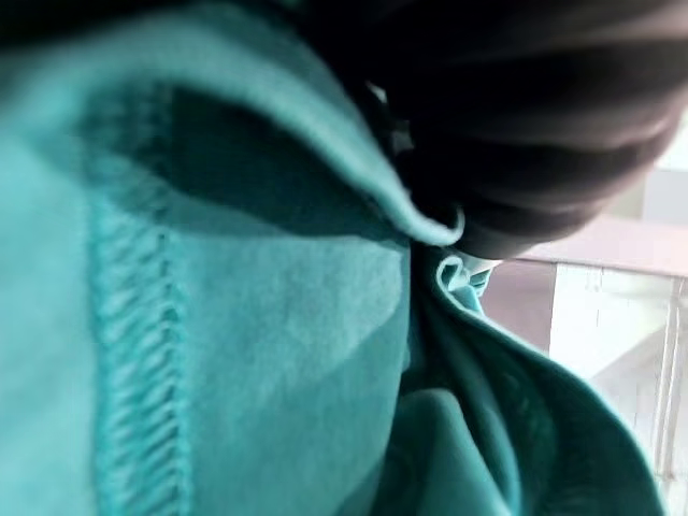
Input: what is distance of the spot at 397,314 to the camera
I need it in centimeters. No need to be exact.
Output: 8 cm
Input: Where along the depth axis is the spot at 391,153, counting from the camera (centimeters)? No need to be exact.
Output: 8 cm
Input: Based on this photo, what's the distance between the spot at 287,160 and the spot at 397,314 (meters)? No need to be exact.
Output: 0.04 m
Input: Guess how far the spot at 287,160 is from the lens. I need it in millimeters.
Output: 70 mm
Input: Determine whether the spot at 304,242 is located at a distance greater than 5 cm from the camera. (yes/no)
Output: yes
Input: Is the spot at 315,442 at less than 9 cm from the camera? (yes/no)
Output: yes
